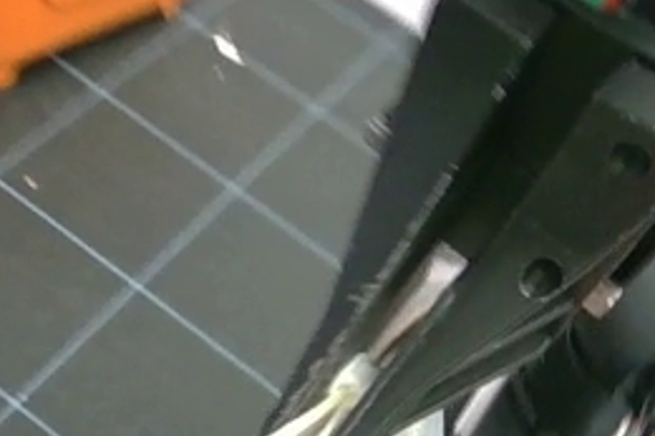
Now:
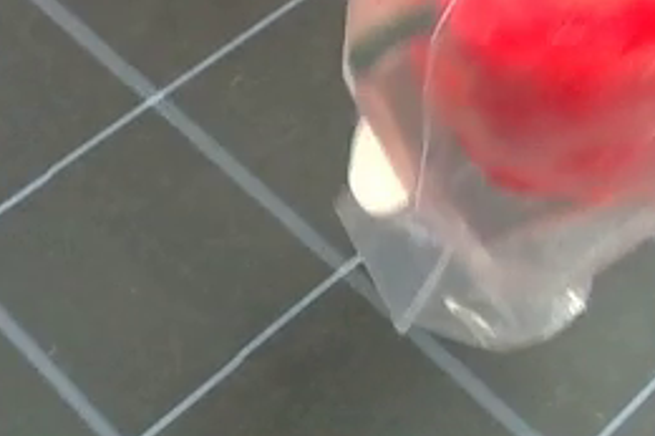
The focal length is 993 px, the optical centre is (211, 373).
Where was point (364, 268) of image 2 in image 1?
[31, 401]
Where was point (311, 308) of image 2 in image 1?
out of view
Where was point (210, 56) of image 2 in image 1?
out of view
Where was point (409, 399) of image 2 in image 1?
out of view
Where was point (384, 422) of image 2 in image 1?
out of view
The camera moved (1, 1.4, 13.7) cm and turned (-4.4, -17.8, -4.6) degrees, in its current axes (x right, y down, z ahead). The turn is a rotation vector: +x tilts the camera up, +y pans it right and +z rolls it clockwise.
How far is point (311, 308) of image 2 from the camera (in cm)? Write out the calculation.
Same point in image 1: out of view, so can't triangulate
Depth by eye ≈ 36.3 cm
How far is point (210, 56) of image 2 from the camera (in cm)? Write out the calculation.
Same point in image 1: out of view, so can't triangulate
Depth by eye ≈ 41.2 cm
